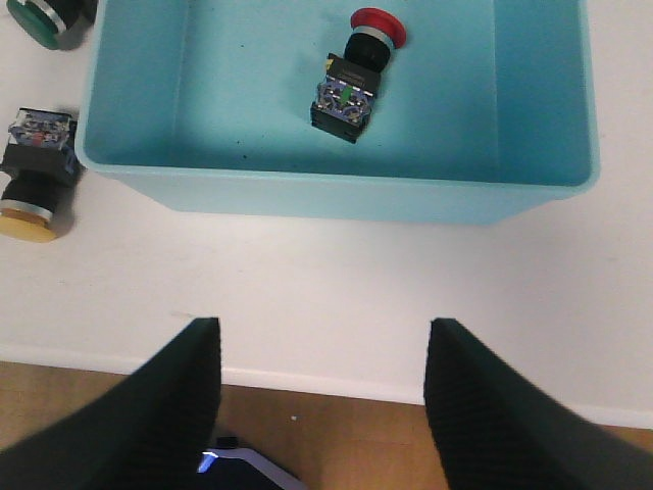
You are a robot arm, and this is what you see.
**Question:** What's the distance from my viewpoint to point 446,222?
**Answer:** approx. 32 centimetres

**Question:** What's the distance from my viewpoint to point 259,440?
**Answer:** approx. 98 centimetres

**Question:** What's the distance from my viewpoint to point 558,49?
**Answer:** approx. 26 centimetres

**Question:** What's the distance from my viewpoint to point 260,415?
**Answer:** approx. 99 centimetres

**Question:** What's the distance from my viewpoint to point 66,40?
**Answer:** approx. 35 centimetres

**Question:** What's the distance from my viewpoint to point 615,52?
**Answer:** approx. 36 centimetres

